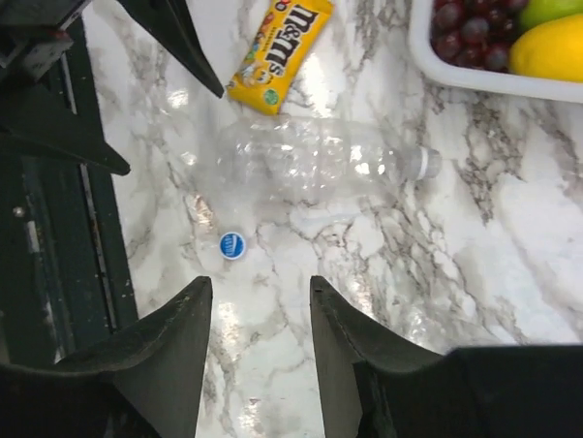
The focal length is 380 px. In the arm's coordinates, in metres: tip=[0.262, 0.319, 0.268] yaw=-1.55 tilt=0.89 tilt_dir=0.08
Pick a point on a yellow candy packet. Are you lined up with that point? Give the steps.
Yellow candy packet: pixel (293, 23)
Where the gripper would land if lowered vertically: (288, 256)
Gap right in the image ≈ 0.009 m
Gap up in the image ≈ 0.232 m
Image right, in the arm's axes = (cos(yaw), sin(yaw)) = (cos(-1.55), sin(-1.55)) = (0.021, -1.000)
Image up, in the arm's axes = (-sin(yaw), cos(yaw)) = (1.000, 0.021)
Move = gap right × image right + gap up × image up = 0.009 × (0.021, -1.000) + 0.232 × (1.000, 0.021) = (0.232, -0.004) m
Target = tip + move = (0.262, 0.319) + (0.232, -0.004) = (0.494, 0.315) m
Length of the move = √(0.232² + (-0.004)²) = 0.232 m
Lined up (within 0.02 m)? 0.232 ≥ 0.02, so no
